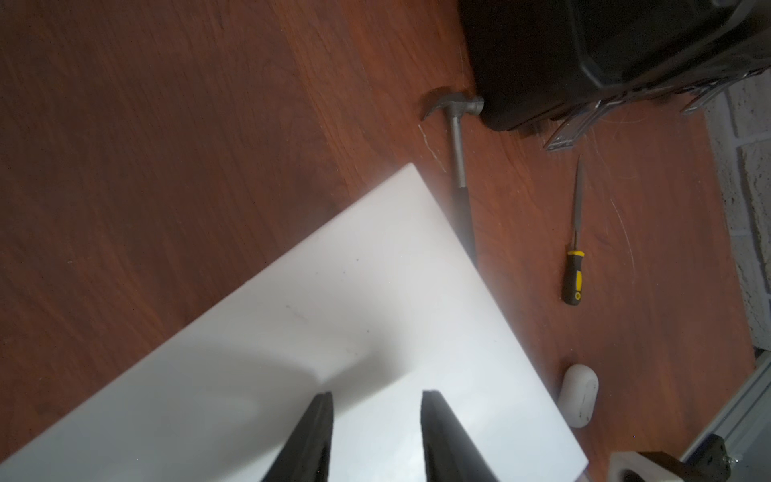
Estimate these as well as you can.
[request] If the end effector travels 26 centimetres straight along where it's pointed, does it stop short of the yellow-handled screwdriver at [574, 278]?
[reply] No.
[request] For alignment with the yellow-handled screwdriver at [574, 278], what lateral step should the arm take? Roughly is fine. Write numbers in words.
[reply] Right twenty-three centimetres.
